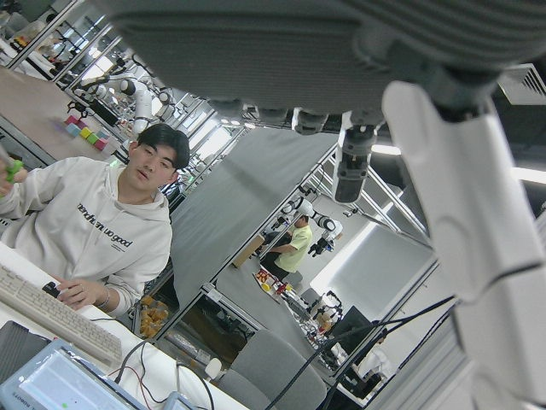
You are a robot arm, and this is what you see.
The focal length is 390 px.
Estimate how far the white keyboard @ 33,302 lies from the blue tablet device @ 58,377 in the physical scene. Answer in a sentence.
Going straight from the blue tablet device @ 58,377 to the white keyboard @ 33,302 covers 12.2 inches.
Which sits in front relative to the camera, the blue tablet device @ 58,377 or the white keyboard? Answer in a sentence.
In this photo, of the blue tablet device @ 58,377 and the white keyboard, the one closer to the camera is the blue tablet device.
